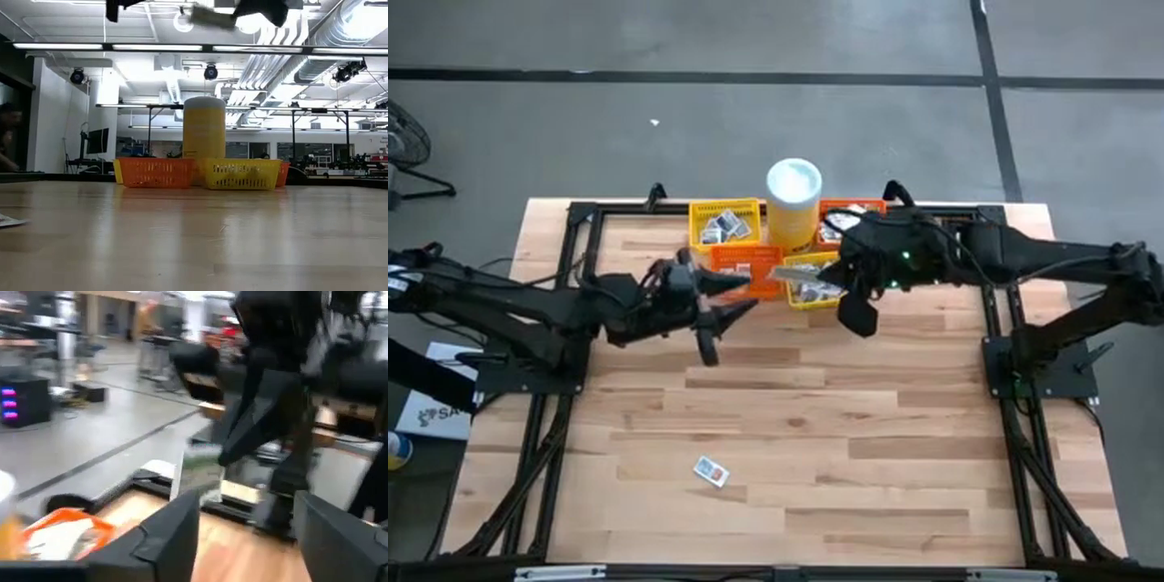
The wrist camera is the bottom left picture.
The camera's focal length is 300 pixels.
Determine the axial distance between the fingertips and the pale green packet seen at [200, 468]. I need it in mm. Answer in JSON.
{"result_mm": 89}
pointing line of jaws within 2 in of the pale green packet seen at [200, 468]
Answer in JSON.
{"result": true}
